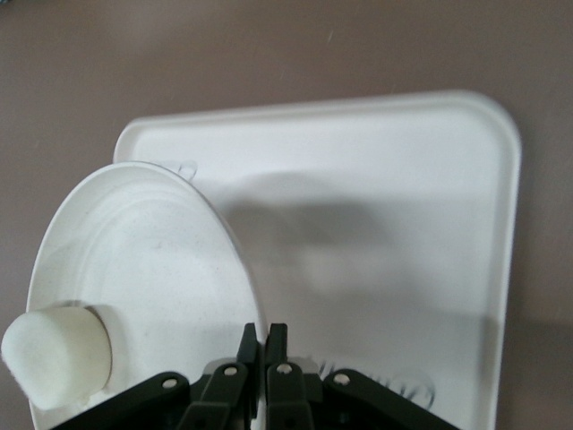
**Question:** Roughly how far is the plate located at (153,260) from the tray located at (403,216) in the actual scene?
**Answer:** 14.9 centimeters.

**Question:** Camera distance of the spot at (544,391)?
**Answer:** 17.3 centimeters.

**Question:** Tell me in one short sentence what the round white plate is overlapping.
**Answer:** The round plate is overlapping the white rectangular tray.

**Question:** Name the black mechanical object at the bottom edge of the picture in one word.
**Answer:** Gripper

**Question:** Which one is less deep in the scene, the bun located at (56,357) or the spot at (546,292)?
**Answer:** The spot at (546,292).

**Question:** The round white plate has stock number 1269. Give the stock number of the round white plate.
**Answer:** Stock number 1269

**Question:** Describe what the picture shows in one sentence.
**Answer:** A round white plate with a rounded white lump at its edge overlaps a white rectangular tray on a brown surface, with a black gripper at the bottom.

